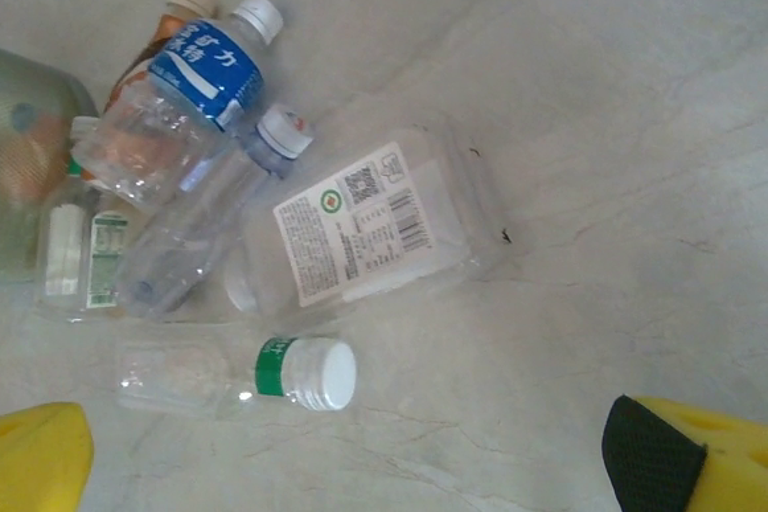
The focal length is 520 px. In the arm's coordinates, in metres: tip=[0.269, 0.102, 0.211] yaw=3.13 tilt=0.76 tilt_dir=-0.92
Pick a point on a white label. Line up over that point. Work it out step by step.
White label: pixel (358, 222)
Where the gripper would land: (543, 335)
Error right in the image: about -0.079 m
Error up in the image: about 0.058 m
Image right, in the arm's axes = (cos(yaw), sin(yaw)) = (cos(3.13), sin(3.13)) = (-1.000, 0.012)
Image up, in the arm's axes = (-sin(yaw), cos(yaw)) = (-0.012, -1.000)
Move = error right * image right + error up * image up = -0.079 * (-1.000, 0.012) + 0.058 * (-0.012, -1.000) = (0.078, -0.059) m
New position = tip + move = (0.269, 0.102) + (0.078, -0.059) = (0.347, 0.043) m
Distance to move = sqrt(0.078^2 + (-0.059)^2) = 0.098 m
Lined up before moving (within 0.02 m)? 0.098 >= 0.02, so no
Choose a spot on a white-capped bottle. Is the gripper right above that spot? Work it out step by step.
White-capped bottle: pixel (214, 375)
Where the gripper would land: (543, 335)
Error right in the image: about -0.176 m
Error up in the image: about -0.025 m
Image right, in the arm's axes = (cos(yaw), sin(yaw)) = (cos(3.13), sin(3.13)) = (-1.000, 0.012)
Image up, in the arm's axes = (-sin(yaw), cos(yaw)) = (-0.012, -1.000)
Move = error right * image right + error up * image up = -0.176 * (-1.000, 0.012) + (-0.025) * (-0.012, -1.000) = (0.176, 0.023) m
New position = tip + move = (0.269, 0.102) + (0.176, 0.023) = (0.445, 0.125) m
Distance to move = sqrt(0.176^2 + 0.023^2) = 0.177 m
Lined up (within 0.02 m)? 0.177 >= 0.02, so no
